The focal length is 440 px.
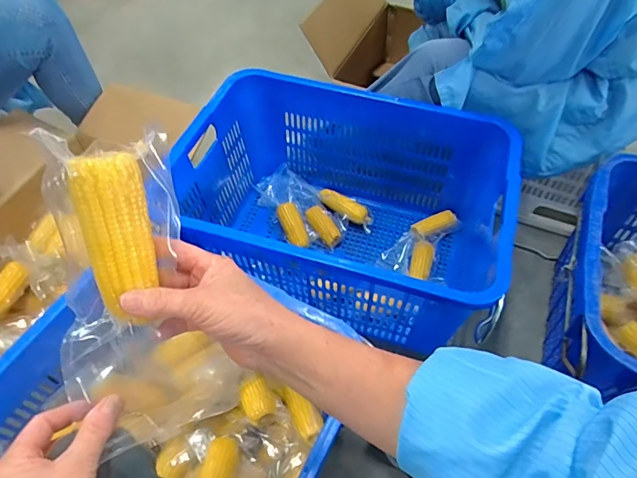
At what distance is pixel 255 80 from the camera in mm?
916

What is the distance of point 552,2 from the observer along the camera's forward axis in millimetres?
656

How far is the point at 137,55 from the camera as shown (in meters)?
1.575

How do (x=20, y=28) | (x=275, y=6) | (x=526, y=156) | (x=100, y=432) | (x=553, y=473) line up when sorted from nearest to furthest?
1. (x=553, y=473)
2. (x=100, y=432)
3. (x=20, y=28)
4. (x=526, y=156)
5. (x=275, y=6)

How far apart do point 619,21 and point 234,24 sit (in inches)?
51.58

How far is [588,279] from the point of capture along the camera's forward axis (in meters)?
0.631

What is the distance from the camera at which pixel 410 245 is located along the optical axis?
1.017m

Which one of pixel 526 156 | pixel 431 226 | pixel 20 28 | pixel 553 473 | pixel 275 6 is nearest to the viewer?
pixel 553 473

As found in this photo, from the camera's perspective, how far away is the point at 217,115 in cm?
89.6

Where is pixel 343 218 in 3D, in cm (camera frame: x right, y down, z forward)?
(5.9, -4.9, 103.5)

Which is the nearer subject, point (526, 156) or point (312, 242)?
point (526, 156)

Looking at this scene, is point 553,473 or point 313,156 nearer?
point 553,473

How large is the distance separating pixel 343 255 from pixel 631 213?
2.000ft

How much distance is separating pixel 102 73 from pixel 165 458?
4.298 feet

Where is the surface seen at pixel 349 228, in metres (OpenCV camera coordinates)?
(0.073, -0.024, 1.042)

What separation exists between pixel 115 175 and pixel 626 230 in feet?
3.284

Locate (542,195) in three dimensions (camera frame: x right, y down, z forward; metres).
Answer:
(0.543, -0.106, 1.052)

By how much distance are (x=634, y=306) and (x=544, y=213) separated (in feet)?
1.018

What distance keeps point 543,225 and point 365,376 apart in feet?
3.085

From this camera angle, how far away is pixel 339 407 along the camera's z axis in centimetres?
33.0

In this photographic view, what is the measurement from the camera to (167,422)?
0.704m

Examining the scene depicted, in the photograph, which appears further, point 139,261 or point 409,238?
point 409,238

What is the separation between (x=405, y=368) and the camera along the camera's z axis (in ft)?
1.081
